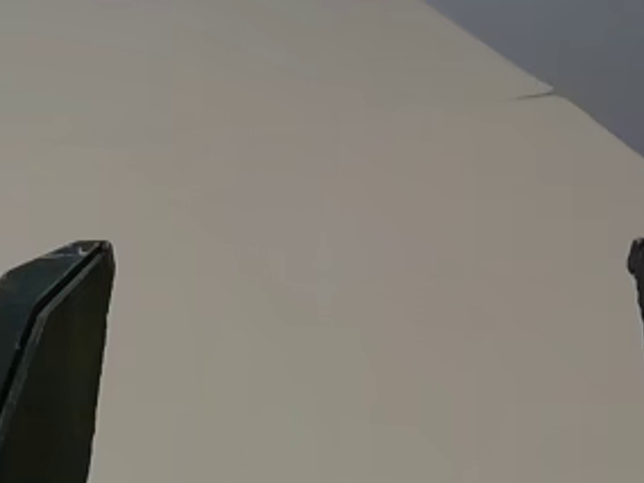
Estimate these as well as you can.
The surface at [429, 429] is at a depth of 10 inches.
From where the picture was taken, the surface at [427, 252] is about 13 inches away.
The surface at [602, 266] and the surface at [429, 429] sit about 5 inches from each other.
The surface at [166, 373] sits 11 inches from the camera.
